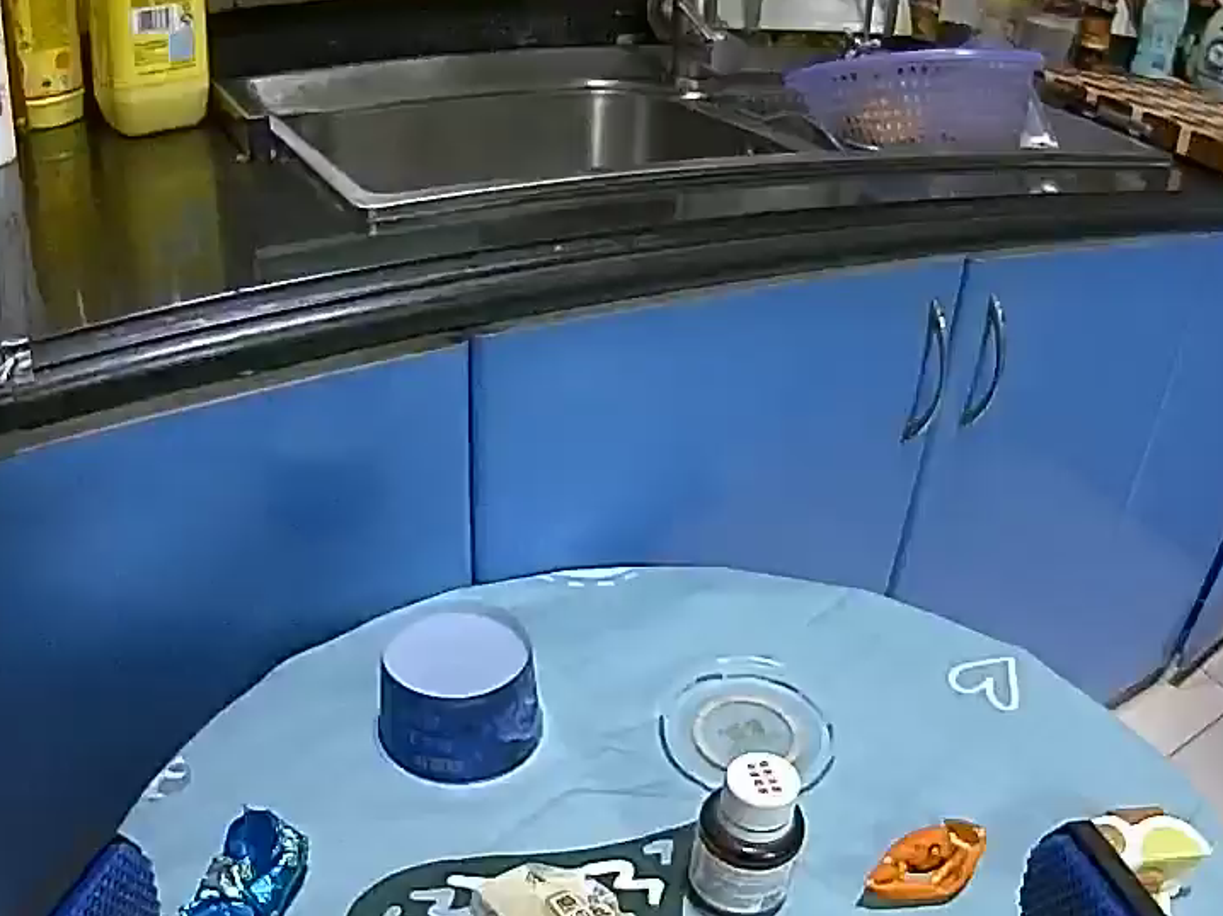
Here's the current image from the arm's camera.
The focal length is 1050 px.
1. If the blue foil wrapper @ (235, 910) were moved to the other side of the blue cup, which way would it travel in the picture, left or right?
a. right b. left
a.
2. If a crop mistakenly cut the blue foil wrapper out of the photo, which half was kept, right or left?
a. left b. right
b.
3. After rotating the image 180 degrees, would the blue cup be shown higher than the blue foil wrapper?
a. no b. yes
a.
